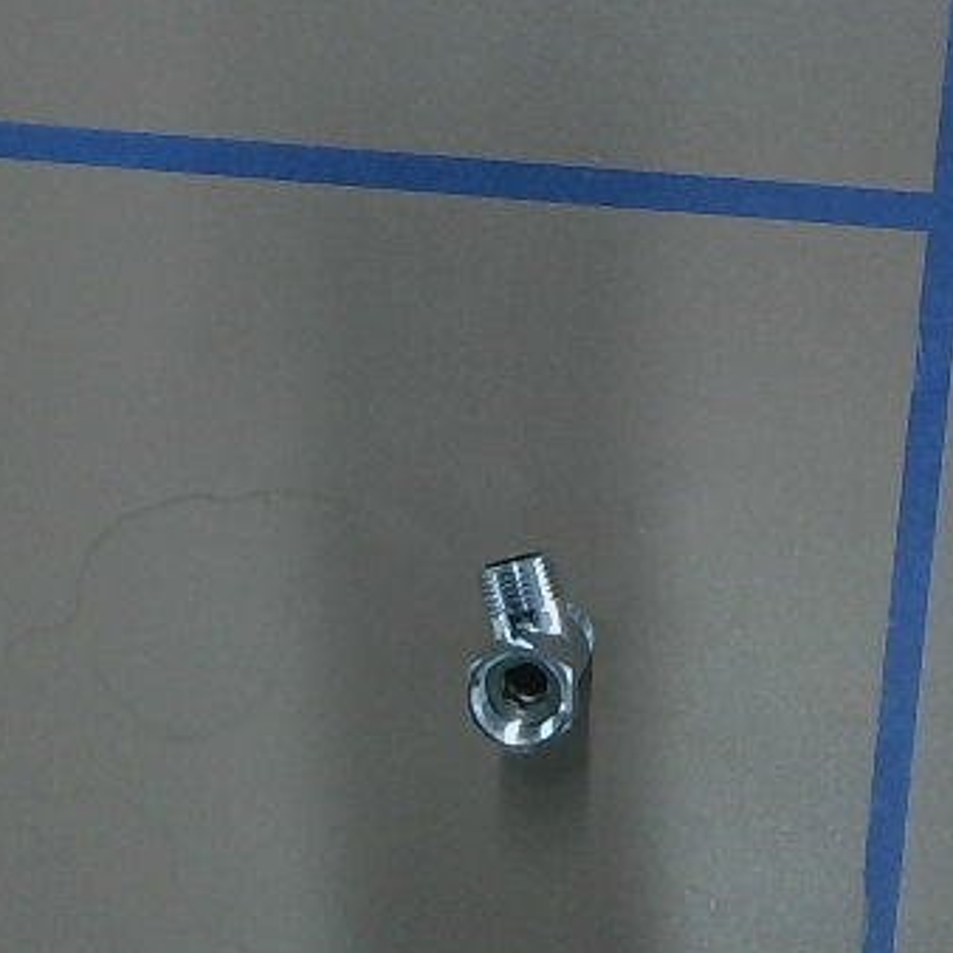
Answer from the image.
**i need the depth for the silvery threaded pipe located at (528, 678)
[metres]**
0.318 metres.

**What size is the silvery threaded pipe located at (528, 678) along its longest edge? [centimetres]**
4.7 centimetres.

